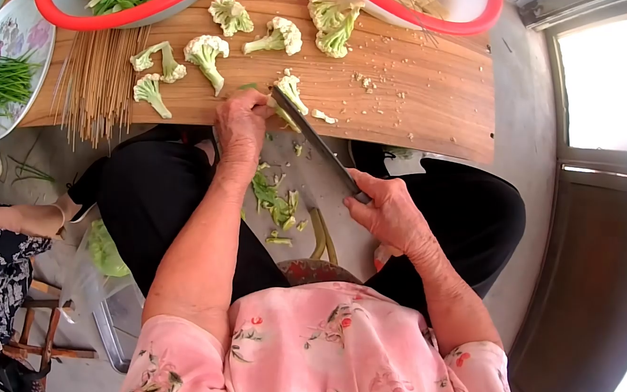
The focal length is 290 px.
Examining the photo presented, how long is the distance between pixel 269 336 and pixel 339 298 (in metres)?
0.096

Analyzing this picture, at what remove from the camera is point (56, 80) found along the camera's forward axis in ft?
1.157

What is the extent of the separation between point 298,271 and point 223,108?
0.291 metres

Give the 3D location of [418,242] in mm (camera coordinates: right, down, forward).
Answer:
(121, 51, 314)

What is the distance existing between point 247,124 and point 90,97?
299mm

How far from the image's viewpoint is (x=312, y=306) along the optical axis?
317 millimetres

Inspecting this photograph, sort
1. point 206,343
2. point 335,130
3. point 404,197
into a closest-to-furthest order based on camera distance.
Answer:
point 206,343 → point 404,197 → point 335,130

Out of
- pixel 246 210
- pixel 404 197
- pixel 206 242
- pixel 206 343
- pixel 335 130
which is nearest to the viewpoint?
pixel 206 343

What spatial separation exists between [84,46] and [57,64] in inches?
3.14

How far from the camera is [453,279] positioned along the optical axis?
0.317 meters

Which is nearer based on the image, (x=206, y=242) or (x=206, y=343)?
(x=206, y=343)

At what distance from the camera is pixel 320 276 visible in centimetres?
48.9

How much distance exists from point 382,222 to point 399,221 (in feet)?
0.066

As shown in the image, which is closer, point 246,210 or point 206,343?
point 206,343

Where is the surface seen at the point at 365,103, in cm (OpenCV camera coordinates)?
(8.7, -14.9, 45.1)

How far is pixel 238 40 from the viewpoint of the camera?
1.332 ft

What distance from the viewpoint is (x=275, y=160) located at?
0.737m

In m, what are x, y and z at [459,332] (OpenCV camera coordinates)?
(0.189, 0.164, 0.299)

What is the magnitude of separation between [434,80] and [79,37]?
66.2 centimetres

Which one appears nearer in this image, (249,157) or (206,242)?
(206,242)

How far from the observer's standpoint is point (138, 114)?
15.42 inches

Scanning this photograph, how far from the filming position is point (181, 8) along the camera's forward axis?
35.9cm

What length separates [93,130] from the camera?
37.3cm
